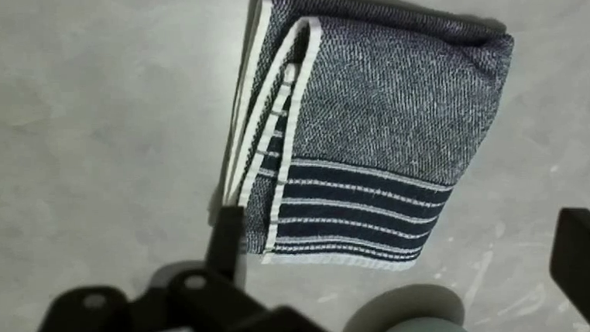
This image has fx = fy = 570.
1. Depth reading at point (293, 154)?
Approximately 46.7 cm.
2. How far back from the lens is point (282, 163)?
Approximately 46.6 cm.
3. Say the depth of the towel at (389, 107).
Approximately 46.3 cm.
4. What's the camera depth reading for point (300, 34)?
Approximately 41.9 cm.
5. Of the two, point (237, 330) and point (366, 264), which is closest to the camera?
Point (237, 330).
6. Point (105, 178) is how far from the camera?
Approximately 49.6 cm.
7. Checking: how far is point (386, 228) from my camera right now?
Approximately 53.6 cm.
